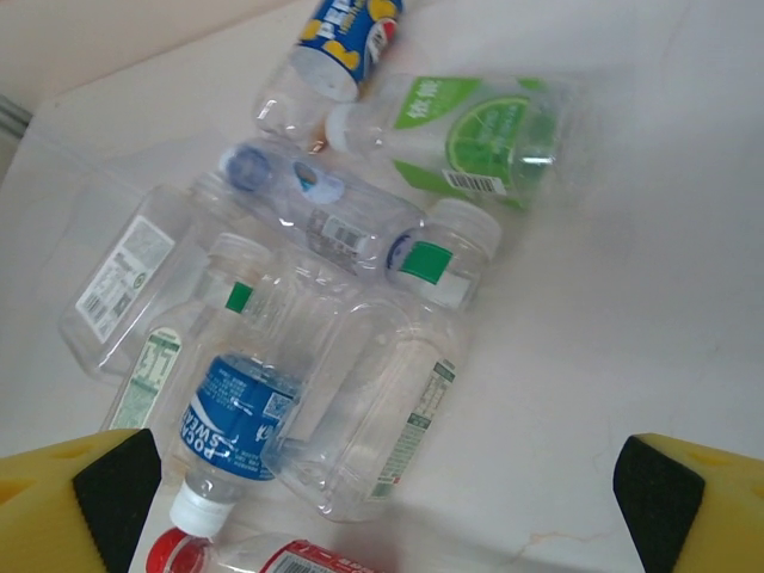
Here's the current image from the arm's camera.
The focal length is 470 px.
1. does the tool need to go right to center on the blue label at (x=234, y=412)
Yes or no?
No.
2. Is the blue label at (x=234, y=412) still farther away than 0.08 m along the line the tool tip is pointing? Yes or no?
Yes.
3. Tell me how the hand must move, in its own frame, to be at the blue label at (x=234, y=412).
Left by 0.076 m / down by 0.091 m / forward by 0.114 m.
